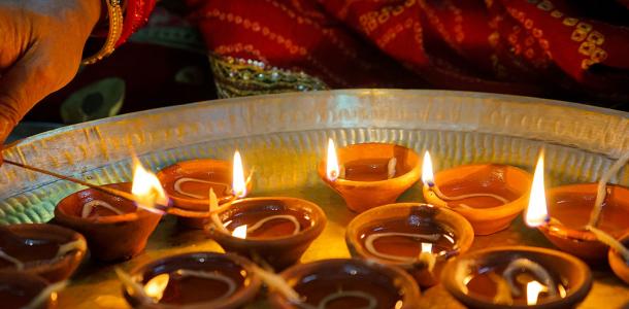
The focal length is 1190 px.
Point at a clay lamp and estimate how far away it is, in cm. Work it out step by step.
Pixel: (410, 238)
Opposite edges: (345, 234), (471, 241)
Span in the image = √((471 − 345)² + (241 − 234)²) = 126 px
Real span ≈ 6.3 cm
Depth = focal length × real span / span in the image = 1190 × 6.3 / 126 = 59.5 cm
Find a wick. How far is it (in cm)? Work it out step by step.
Pixel: (398, 258)
Opposite edges: (365, 244), (436, 240)
Span in the image = √((436 − 365)² + (244 − 240)²) = 71 px
Real span ≈ 3.6 cm
Depth = focal length × real span / span in the image = 1190 × 3.6 / 71 = 60.3 cm
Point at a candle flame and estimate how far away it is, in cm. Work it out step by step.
Pixel: (537, 198)
Opposite edges: (534, 227), (542, 150)
Span in the image = √((542 − 534)² + (227 − 150)²) = 77 px
Real span ≈ 3.8 cm
Depth = focal length × real span / span in the image = 1190 × 3.8 / 77 = 58.7 cm
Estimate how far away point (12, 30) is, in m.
0.648
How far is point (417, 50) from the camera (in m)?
0.867
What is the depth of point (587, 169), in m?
0.683
